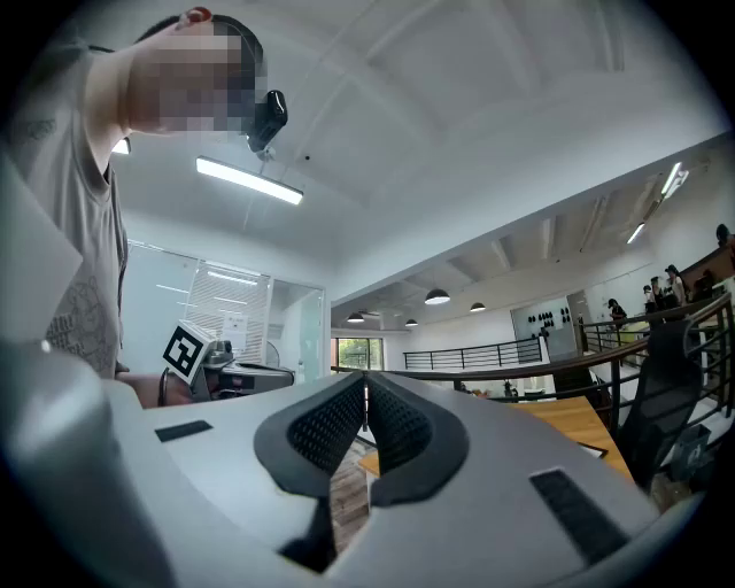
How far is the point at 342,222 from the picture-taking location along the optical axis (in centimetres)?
315.8

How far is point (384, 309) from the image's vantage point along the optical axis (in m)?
6.085

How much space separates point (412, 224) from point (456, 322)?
18.017 ft

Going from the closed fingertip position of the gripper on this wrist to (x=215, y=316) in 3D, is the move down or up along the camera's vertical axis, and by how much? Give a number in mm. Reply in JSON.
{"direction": "down", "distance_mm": 289}

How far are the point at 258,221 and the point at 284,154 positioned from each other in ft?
4.140

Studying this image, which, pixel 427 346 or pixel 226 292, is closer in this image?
pixel 226 292

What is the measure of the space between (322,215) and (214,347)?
3.140 metres

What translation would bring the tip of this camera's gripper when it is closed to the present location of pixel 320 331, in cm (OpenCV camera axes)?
(-78.1, 62.7, 266.7)

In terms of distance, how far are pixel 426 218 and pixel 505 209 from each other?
851 millimetres

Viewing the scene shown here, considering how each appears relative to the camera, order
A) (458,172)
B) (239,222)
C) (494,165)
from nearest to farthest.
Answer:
1. (494,165)
2. (458,172)
3. (239,222)

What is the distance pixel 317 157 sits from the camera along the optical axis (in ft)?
6.643

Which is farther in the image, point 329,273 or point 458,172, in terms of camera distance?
point 329,273

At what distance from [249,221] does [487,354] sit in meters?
7.667

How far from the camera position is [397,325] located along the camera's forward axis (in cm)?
656.6

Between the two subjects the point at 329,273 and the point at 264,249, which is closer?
the point at 264,249

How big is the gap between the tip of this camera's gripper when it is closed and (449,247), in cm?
171.3

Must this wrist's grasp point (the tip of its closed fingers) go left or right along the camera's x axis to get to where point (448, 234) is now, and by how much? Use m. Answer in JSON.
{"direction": "right", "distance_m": 0.798}

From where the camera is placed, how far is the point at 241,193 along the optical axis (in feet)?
6.992

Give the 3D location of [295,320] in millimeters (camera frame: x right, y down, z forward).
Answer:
(-1326, 560, 2997)

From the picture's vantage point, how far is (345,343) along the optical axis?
21.500ft

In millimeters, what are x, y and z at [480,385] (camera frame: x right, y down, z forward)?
(3963, 3372, 5082)

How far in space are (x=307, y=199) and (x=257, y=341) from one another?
230.3 cm

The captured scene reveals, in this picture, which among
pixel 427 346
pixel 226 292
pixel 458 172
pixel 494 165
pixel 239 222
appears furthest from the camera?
pixel 427 346

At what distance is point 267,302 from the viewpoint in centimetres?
231.8

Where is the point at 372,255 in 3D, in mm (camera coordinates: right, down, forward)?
(58, -503, 2479)

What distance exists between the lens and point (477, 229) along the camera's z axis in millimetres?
1364

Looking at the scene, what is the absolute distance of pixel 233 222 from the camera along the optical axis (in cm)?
234.9
